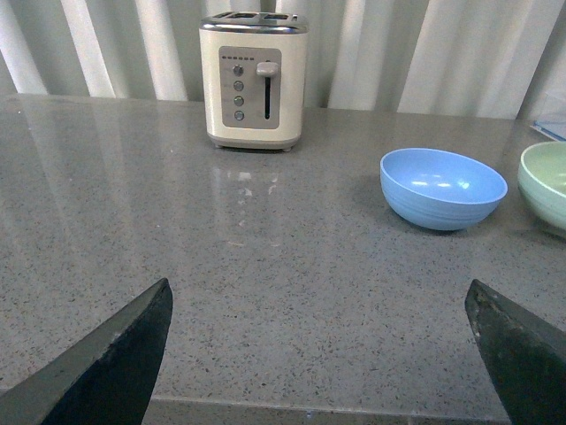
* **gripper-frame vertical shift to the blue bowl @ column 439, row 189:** 12.0 centimetres down
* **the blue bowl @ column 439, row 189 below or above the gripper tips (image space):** above
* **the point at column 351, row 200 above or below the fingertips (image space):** above
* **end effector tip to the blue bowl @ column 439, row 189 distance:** 39.0 centimetres
